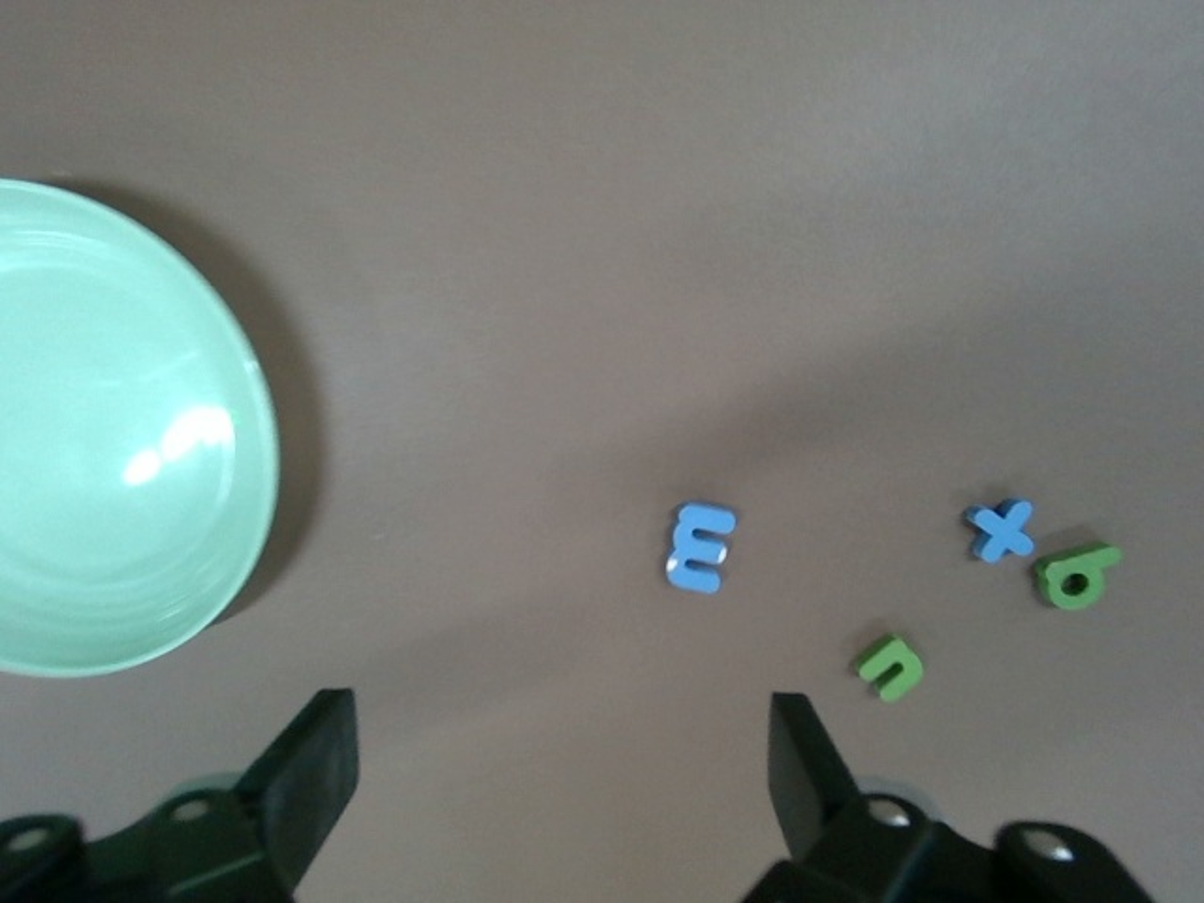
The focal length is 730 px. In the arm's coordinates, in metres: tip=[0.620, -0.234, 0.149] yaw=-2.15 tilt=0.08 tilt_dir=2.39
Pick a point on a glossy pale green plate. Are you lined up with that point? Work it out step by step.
Glossy pale green plate: at (140, 459)
Going straight down, the gripper lands at: (589, 544)
Error right in the image ~ -0.190 m
Error up in the image ~ 0.042 m
Image right, in the arm's axes = (cos(yaw), sin(yaw)) = (cos(-2.15), sin(-2.15)) = (-0.547, -0.837)
Image up, in the arm's axes = (-sin(yaw), cos(yaw)) = (0.837, -0.547)
Move = error right * image right + error up * image up = -0.190 * (-0.547, -0.837) + 0.042 * (0.837, -0.547) = (0.139, 0.136) m
New position = tip + move = (0.620, -0.234) + (0.139, 0.136) = (0.759, -0.098) m
Length of the move = sqrt(0.139**2 + 0.136**2) = 0.194 m
Lined up (within 0.02 m)? 0.194 >= 0.02, so no
